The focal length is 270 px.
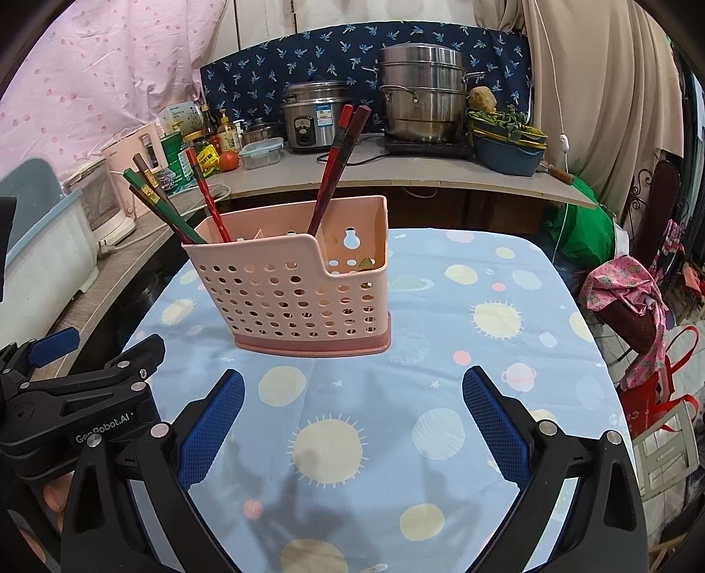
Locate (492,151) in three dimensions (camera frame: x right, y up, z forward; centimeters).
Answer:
(37.8, 39.7, 60.4)

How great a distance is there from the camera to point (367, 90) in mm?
889

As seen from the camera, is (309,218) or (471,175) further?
(471,175)

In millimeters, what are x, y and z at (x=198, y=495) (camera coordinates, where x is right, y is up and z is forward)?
(-145, -185, 172)

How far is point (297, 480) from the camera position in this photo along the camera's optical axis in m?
0.19

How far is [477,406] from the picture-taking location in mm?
95

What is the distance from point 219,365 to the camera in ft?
0.94

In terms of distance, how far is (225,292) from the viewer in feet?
0.80

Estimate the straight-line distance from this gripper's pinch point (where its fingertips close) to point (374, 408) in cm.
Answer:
12.7

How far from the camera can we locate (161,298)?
1.293ft

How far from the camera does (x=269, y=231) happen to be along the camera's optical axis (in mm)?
262

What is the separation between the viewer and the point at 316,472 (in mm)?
195

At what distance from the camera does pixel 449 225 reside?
77.3 cm

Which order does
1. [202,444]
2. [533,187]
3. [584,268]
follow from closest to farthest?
[202,444] → [533,187] → [584,268]

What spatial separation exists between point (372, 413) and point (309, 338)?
3.86 inches

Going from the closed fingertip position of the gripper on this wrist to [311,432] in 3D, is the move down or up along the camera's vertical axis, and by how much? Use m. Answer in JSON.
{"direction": "down", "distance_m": 0.086}

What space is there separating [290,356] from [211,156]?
92.6 centimetres

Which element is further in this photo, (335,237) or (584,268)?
(584,268)

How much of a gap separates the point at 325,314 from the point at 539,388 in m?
0.23

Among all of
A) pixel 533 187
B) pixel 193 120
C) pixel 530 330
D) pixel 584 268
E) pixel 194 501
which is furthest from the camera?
pixel 193 120

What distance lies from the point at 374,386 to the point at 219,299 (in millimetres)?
180

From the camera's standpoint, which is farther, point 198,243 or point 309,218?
point 309,218

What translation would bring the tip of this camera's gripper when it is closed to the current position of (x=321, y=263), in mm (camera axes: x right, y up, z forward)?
(-26, 61, 78)

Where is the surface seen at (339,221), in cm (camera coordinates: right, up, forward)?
(-1.4, 6.9, 24.8)

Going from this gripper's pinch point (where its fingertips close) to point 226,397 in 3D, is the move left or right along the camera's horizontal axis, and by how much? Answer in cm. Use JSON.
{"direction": "left", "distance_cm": 5.0}

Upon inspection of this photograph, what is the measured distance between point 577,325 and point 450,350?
0.19 m

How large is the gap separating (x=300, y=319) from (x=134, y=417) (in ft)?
0.60
